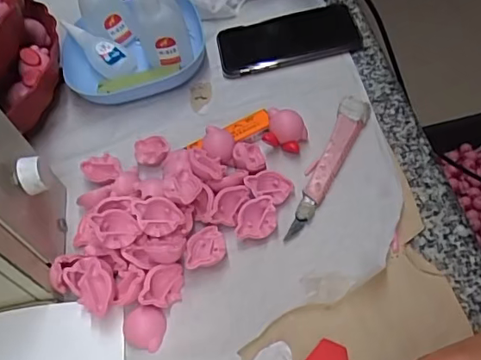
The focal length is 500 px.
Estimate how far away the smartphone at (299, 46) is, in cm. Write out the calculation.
Opposite edges: (219, 57), (358, 28)
Real span parallel to the image plane ≈ 14.2 cm
Apparent span = √((358 - 219)² + (57 - 28)²) = 142 px
Depth = focal length × real span / apparent span = 500 × 14.2 / 142 = 50.0 cm
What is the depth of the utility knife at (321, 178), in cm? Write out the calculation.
Opposite edges: (360, 99), (289, 241)
Real span parallel to the image plane ≈ 12.8 cm
Apparent span = √((360 - 289)² + (241 - 99)²) = 159 px
Depth = focal length × real span / apparent span = 500 × 12.8 / 159 = 40.3 cm
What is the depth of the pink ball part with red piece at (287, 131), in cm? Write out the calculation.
Opposite edges: (261, 136), (307, 136)
Real span parallel to the image plane ≈ 3.9 cm
Apparent span = 307 - 261 = 46 px
Depth = focal length × real span / apparent span = 500 × 3.9 / 46 = 42.4 cm
